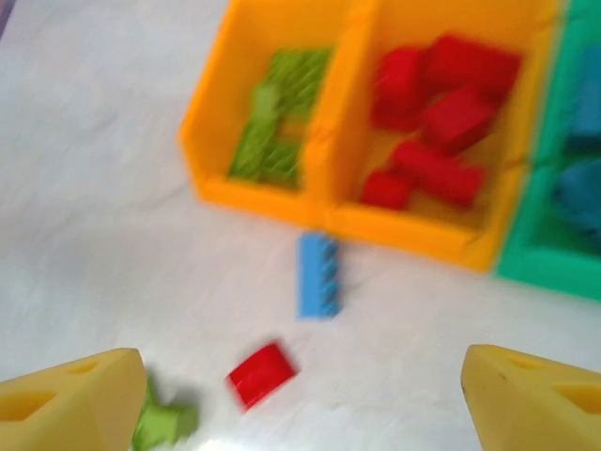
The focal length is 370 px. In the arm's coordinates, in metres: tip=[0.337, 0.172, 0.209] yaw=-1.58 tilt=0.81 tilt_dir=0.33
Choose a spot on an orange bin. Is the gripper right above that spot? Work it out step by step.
Orange bin: pixel (343, 149)
Going straight down, the gripper lands at: (391, 347)
Error right in the image ≈ -0.015 m
Error up in the image ≈ 0.133 m
Image right, in the arm's axes = (cos(yaw), sin(yaw)) = (cos(-1.58), sin(-1.58)) = (-0.009, -1.000)
Image up, in the arm's axes = (-sin(yaw), cos(yaw)) = (1.000, -0.009)
Move = error right × image right + error up × image up = -0.015 × (-0.009, -1.000) + 0.133 × (1.000, -0.009) = (0.133, 0.014) m
Target = tip + move = (0.337, 0.172) + (0.133, 0.014) = (0.470, 0.186) m
Length of the move = √(0.133² + 0.014²) = 0.134 m
Lined up (within 0.02 m)? 0.134 ≥ 0.02, so no
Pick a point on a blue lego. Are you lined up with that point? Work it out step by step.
Blue lego: pixel (317, 249)
Going straight down, the gripper lands at: (391, 347)
Error right in the image ≈ -0.045 m
Error up in the image ≈ 0.071 m
Image right, in the arm's axes = (cos(yaw), sin(yaw)) = (cos(-1.58), sin(-1.58)) = (-0.009, -1.000)
Image up, in the arm's axes = (-sin(yaw), cos(yaw)) = (1.000, -0.009)
Move = error right × image right + error up × image up = -0.045 × (-0.009, -1.000) + 0.071 × (1.000, -0.009) = (0.071, 0.044) m
Target = tip + move = (0.337, 0.172) + (0.071, 0.044) = (0.408, 0.216) m
Length of the move = √(0.071² + 0.044²) = 0.084 m
Lined up (within 0.02 m)? 0.084 ≥ 0.02, so no
